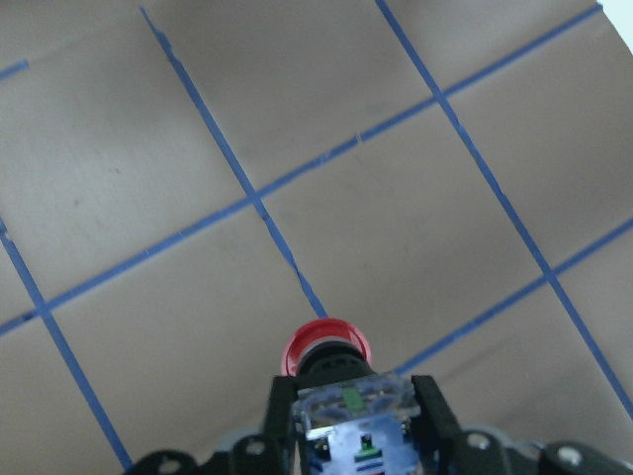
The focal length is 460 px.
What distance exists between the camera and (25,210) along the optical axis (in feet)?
1.537

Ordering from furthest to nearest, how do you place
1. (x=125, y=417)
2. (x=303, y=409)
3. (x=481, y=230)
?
1. (x=481, y=230)
2. (x=125, y=417)
3. (x=303, y=409)

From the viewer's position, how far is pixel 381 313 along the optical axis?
48.4 cm

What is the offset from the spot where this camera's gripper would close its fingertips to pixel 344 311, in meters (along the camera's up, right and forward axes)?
(-0.019, 0.016, 0.321)

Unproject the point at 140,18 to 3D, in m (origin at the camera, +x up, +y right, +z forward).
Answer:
(0.240, -0.194, 0.501)

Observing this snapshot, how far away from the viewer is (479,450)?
108mm

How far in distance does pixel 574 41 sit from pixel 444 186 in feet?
0.793

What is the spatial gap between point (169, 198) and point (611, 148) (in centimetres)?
49.8

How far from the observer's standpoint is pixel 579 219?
0.513 metres

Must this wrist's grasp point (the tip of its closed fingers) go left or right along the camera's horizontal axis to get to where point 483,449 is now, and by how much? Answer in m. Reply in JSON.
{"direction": "right", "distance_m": 0.027}

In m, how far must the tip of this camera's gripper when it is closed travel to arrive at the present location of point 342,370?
0.012

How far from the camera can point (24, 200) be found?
18.49 inches

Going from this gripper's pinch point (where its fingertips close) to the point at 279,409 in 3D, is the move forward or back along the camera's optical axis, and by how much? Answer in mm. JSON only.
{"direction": "back", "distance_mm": 27}

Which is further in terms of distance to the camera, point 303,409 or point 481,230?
point 481,230

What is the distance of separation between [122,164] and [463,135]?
0.371 meters

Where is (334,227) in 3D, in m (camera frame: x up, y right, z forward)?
(0.011, 0.017, 0.491)

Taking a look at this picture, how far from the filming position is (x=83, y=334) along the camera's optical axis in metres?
0.459

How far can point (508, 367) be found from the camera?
0.487 m

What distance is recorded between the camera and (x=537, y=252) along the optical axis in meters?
0.505

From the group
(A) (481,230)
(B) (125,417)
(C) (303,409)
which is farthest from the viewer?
(A) (481,230)

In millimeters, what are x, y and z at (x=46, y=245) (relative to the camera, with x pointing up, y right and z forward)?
(-9, -276, 466)

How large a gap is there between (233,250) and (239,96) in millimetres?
168

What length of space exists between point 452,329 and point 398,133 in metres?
0.220

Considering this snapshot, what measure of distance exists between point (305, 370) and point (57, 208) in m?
0.405

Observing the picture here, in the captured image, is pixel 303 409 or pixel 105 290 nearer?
pixel 303 409

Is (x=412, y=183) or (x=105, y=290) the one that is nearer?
(x=105, y=290)

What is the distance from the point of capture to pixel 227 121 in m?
0.495
